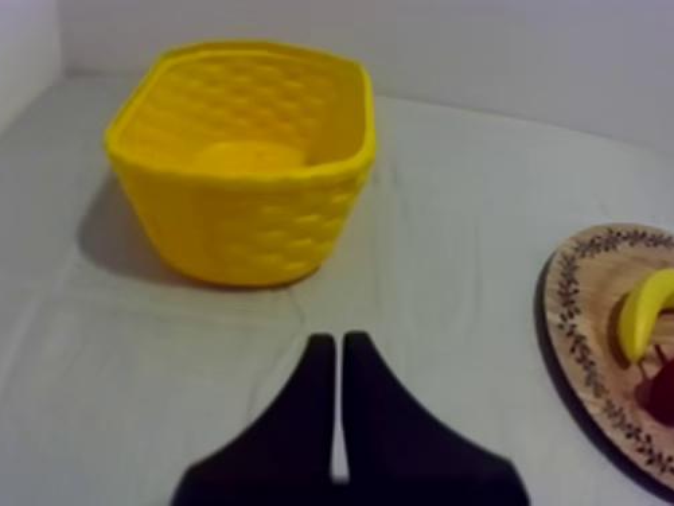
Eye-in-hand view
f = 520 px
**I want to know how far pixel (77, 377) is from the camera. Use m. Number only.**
0.315

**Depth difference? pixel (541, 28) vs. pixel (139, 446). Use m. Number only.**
0.310

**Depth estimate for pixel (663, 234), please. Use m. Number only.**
0.498

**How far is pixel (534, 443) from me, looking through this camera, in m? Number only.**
0.317

